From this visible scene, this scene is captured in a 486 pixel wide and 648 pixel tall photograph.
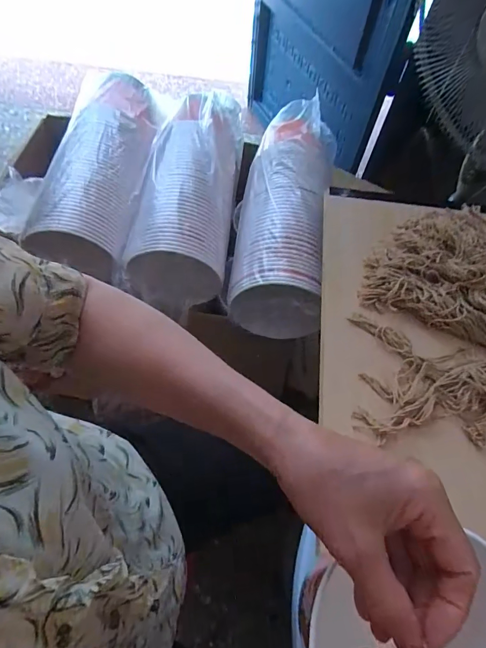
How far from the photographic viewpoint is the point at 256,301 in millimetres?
662

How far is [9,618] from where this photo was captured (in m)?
0.186

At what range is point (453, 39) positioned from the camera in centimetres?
102.3

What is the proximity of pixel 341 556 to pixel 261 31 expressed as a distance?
7.332ft

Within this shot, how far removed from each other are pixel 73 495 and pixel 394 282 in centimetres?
43.9

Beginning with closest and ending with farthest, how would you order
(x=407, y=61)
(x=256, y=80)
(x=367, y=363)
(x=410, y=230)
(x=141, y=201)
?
(x=367, y=363) → (x=410, y=230) → (x=141, y=201) → (x=407, y=61) → (x=256, y=80)

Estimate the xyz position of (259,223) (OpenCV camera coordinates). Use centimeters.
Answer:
(2.9, -17.3, 66.8)

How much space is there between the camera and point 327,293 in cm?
55.0

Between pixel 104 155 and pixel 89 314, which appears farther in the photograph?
pixel 104 155

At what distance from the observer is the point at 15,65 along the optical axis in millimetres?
1774

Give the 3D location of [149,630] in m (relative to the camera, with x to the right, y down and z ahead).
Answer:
(-0.085, 0.280, 0.355)

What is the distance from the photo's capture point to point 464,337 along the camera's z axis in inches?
19.80

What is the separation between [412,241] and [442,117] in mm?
837

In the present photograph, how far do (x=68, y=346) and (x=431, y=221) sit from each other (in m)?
0.526

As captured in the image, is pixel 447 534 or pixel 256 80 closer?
pixel 447 534

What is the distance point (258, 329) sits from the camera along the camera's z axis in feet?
2.312

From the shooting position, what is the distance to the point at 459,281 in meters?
0.512

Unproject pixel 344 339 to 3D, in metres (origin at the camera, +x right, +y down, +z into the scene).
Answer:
(0.131, 0.020, 0.503)

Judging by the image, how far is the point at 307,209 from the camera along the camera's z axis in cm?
65.8

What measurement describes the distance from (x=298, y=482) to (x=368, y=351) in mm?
302

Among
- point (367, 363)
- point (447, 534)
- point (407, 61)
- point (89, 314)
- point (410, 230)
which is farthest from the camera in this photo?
point (407, 61)

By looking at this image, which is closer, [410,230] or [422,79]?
[410,230]

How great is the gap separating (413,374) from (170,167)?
54.0 cm
